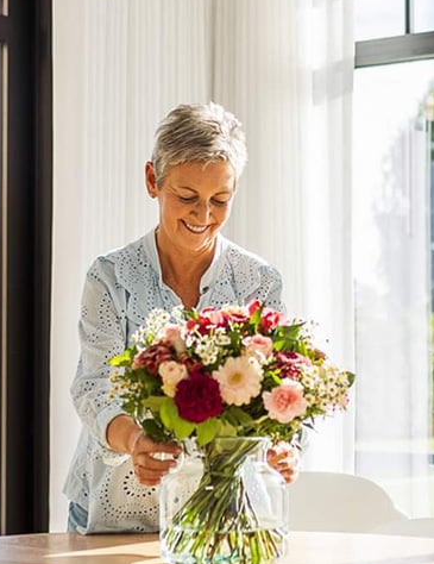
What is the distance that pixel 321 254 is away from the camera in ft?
14.2

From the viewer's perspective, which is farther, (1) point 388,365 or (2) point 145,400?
(1) point 388,365

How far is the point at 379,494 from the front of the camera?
3.16m

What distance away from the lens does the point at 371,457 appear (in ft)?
14.3

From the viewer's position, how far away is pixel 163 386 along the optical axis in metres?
2.06

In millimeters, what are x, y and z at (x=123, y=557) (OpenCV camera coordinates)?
(-163, 479, 2299)

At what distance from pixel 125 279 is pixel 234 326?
602mm

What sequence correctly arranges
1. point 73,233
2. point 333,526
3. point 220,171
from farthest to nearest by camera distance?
point 73,233
point 333,526
point 220,171

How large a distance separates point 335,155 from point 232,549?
7.86ft

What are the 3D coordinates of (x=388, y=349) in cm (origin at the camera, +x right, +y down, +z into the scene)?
(56, 22, 435)

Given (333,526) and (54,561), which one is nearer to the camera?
(54,561)

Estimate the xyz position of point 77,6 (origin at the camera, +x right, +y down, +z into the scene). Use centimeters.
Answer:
(-43, -85, 412)

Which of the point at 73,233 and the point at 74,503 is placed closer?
the point at 74,503

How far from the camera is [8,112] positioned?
4194mm

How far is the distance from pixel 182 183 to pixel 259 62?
77.1 inches

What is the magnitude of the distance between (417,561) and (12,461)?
2157mm

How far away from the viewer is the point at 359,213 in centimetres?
445

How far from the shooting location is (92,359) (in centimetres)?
257

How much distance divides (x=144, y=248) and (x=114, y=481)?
19.3 inches

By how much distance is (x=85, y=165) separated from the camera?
4092mm

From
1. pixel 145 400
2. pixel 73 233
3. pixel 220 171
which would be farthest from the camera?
pixel 73 233

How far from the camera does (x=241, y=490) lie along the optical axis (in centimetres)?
209

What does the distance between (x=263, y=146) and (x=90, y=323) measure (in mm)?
1965
